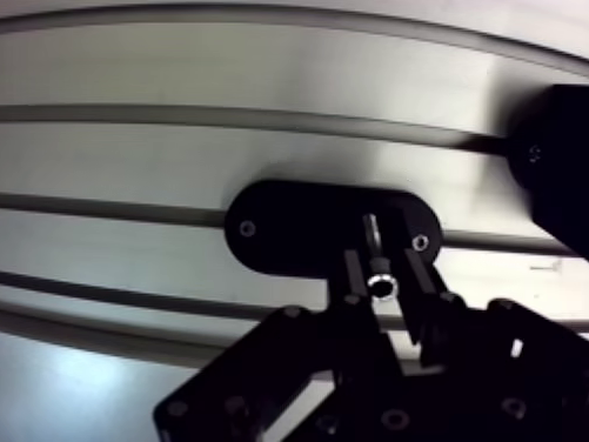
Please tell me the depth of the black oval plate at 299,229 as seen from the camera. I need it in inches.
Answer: 8.2 in
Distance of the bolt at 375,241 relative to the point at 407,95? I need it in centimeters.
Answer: 7.0 cm
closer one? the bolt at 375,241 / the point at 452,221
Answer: The bolt at 375,241
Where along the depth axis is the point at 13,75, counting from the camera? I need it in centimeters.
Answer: 19.9 cm
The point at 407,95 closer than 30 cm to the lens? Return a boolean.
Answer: True
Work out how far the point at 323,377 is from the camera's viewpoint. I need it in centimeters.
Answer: 23.0 cm
